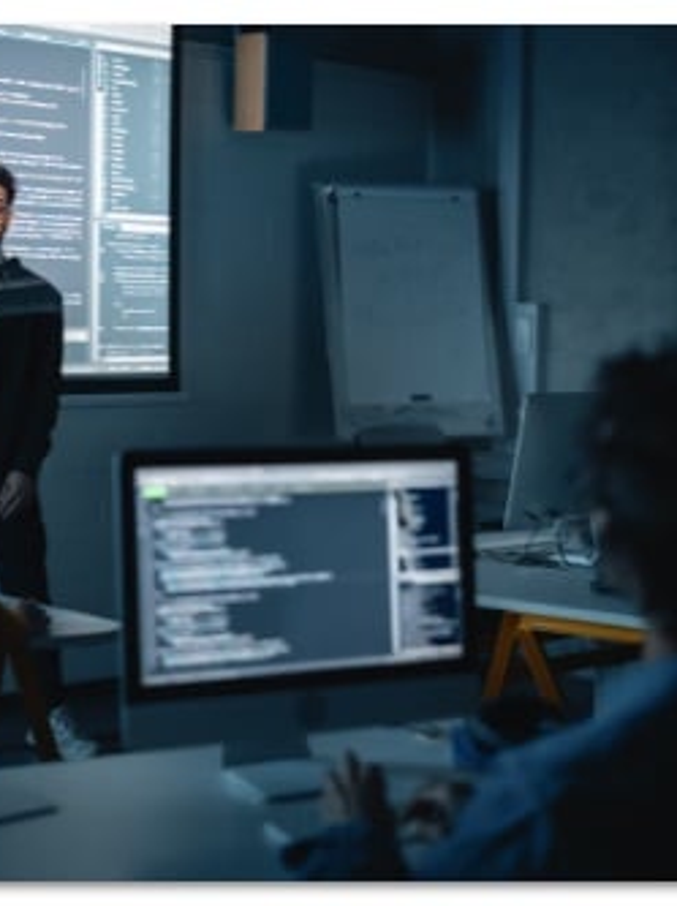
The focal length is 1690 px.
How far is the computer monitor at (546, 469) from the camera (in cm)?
413.7
